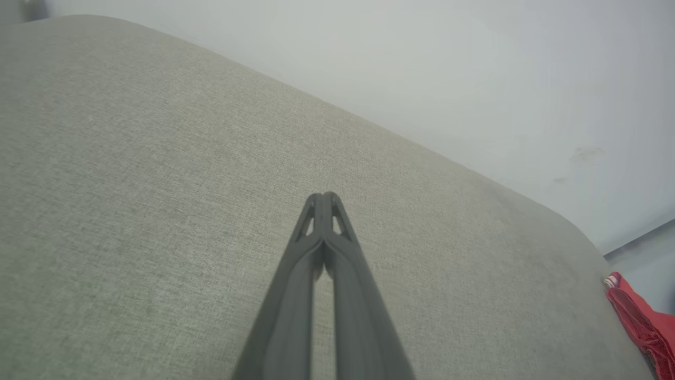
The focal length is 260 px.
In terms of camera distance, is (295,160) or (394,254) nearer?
(394,254)

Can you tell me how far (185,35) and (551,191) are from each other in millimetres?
1085

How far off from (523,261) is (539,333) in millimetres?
99

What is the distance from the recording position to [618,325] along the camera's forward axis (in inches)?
13.93

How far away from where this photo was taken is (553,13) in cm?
49.4

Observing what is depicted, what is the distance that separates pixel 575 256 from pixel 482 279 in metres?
0.304

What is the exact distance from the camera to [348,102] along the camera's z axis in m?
0.641

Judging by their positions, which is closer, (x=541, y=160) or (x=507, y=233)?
(x=507, y=233)

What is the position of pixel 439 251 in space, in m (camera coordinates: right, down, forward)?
(0.114, 0.078, 0.285)

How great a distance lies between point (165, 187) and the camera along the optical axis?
20.4 cm

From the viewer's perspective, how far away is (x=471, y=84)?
0.594m

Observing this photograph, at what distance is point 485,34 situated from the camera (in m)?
0.527

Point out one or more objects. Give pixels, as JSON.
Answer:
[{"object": "shirt", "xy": [640, 322]}]

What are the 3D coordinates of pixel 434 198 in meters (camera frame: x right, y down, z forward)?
(0.136, 0.024, 0.358)

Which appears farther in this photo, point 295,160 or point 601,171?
point 601,171

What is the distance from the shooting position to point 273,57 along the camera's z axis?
587 mm

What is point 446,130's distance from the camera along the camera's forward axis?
674 mm

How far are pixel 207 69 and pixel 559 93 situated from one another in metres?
0.746
